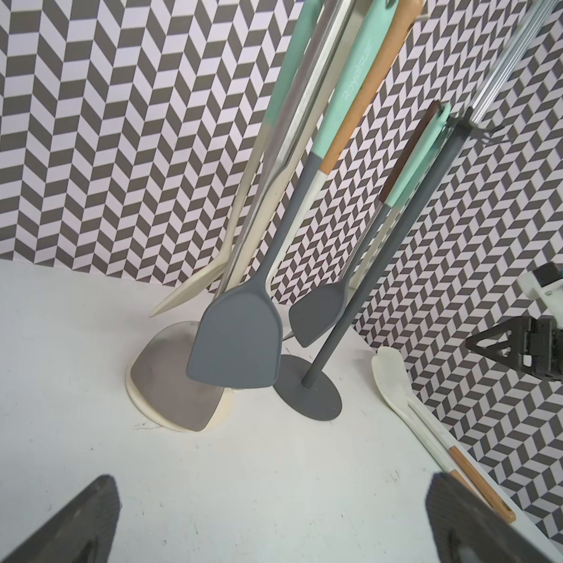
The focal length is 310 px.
Say how far the tool tip is from the spatula located at (297,43).

10.8 in

